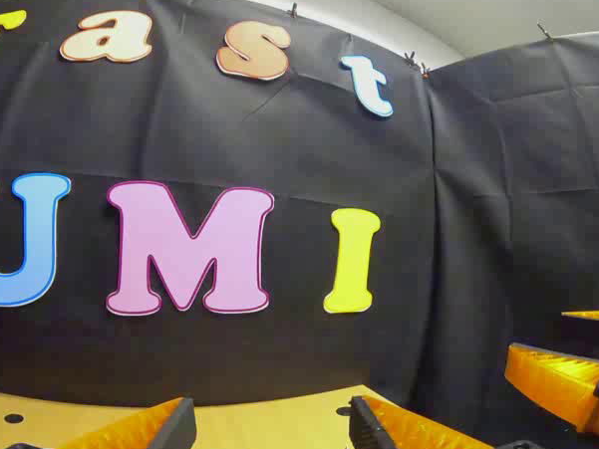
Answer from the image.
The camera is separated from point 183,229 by 63.8 centimetres.
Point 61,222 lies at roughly 51.8 centimetres from the camera.
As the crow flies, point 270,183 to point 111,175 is 36.0 centimetres.
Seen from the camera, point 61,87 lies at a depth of 51.7 centimetres.
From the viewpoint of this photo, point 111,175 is 57.2 centimetres away.
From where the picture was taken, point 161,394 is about 61.5 centimetres away.
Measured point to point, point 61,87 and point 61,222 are 36.5 centimetres apart.
